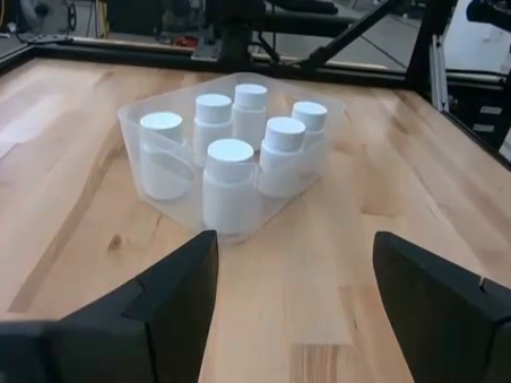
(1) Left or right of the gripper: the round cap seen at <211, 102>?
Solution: Pretty sure it's left.
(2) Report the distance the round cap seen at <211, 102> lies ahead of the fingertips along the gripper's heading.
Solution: About 27.2 cm.
